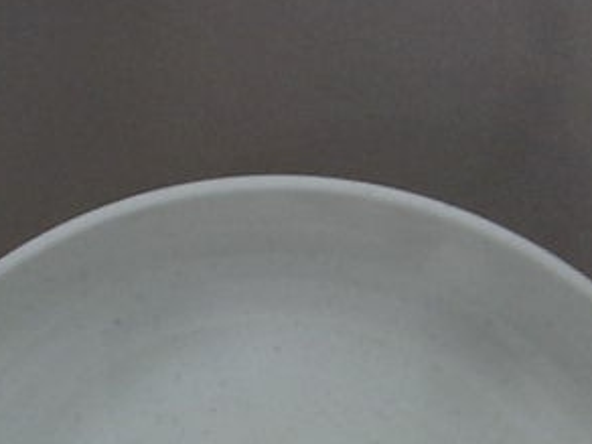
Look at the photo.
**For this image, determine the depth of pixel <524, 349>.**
Approximately 19.4 cm

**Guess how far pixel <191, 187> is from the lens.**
Approximately 18.4 cm

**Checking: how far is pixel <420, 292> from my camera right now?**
Approximately 19.6 cm

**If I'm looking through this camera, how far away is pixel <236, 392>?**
Approximately 20.2 cm

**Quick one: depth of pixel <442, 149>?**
Approximately 21.0 cm

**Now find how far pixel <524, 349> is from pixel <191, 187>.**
Approximately 7.5 cm

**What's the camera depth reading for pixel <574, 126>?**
Approximately 21.0 cm

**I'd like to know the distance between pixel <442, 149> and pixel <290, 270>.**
Approximately 4.4 cm

